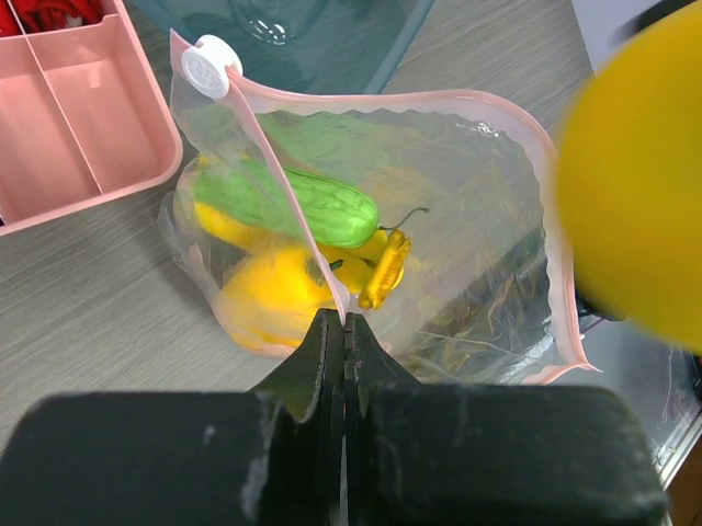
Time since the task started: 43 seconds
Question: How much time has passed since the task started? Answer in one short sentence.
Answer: 43 seconds have passed since the task started.

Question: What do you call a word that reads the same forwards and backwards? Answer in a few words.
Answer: A palindrome

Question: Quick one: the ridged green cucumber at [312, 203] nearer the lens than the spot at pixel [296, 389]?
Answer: no

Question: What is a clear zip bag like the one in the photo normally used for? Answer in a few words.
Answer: Storing food or small items

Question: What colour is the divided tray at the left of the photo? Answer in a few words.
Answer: Pink

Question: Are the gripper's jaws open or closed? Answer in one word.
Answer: Closed

